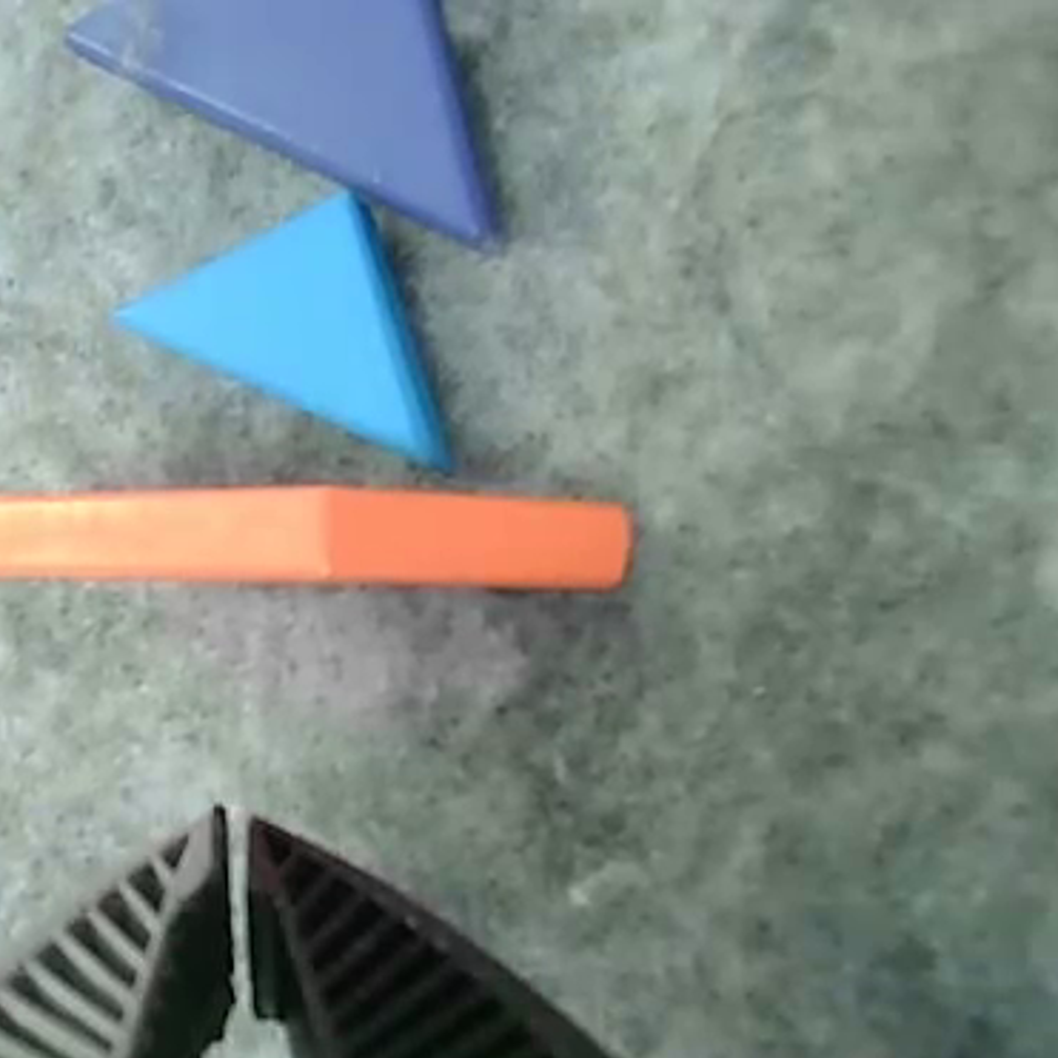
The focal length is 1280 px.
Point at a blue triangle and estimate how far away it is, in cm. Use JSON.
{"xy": [295, 320], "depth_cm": 16.6}
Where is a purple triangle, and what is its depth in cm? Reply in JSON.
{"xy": [295, 72], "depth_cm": 16.7}
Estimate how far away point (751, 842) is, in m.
0.152
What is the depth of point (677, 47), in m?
0.158
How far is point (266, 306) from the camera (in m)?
0.167
